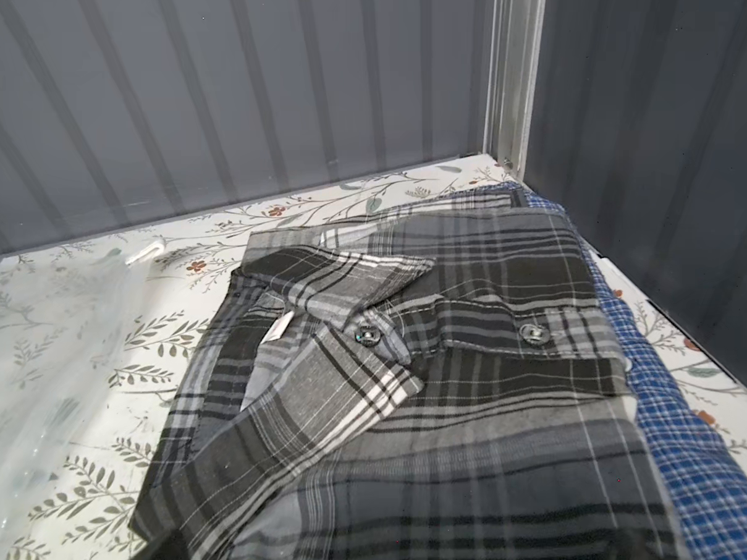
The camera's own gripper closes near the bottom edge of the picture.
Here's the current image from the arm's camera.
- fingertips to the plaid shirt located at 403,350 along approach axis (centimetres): 12.9
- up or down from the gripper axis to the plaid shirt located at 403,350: down
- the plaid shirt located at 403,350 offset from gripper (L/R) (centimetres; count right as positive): -0.2
